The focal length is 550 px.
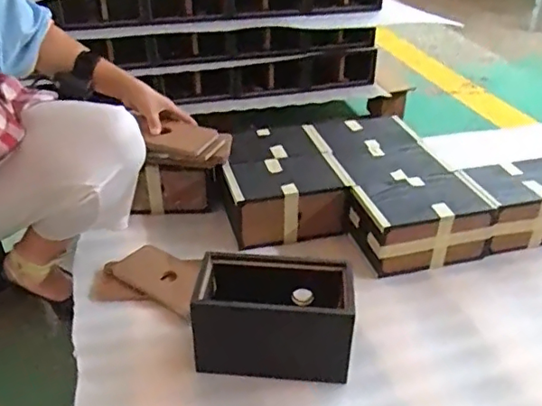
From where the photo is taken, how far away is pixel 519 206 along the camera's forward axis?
0.982 meters

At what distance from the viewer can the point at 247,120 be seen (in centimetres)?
158.4

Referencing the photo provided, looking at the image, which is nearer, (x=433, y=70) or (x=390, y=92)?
(x=390, y=92)

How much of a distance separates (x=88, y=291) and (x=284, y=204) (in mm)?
368

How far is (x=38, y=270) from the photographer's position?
3.349ft

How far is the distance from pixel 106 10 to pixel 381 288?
942 mm

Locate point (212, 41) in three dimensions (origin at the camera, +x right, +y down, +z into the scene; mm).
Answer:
(-156, -436, 1473)

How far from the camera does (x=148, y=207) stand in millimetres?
1112

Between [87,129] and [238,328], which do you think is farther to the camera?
[87,129]

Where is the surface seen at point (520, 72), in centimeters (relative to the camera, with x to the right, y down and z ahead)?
(98.8, -51.7, 217.0)

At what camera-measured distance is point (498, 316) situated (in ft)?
2.867

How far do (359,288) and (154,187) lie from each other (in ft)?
1.477

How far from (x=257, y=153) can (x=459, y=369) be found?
574mm

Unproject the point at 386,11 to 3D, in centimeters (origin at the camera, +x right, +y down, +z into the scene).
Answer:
(33.4, -55.7, 159.2)

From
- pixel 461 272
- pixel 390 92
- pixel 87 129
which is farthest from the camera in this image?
pixel 390 92

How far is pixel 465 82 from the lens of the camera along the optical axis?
7.171 feet

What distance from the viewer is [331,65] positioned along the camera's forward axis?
165.1 centimetres

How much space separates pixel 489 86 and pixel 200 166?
1593mm

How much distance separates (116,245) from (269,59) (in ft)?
2.629

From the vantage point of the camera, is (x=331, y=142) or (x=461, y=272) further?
(x=331, y=142)

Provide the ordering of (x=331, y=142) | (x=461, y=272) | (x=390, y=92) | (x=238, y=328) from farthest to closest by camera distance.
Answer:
(x=390, y=92) > (x=331, y=142) > (x=461, y=272) > (x=238, y=328)

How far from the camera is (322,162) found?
1.110 meters

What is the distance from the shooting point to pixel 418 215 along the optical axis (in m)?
0.933
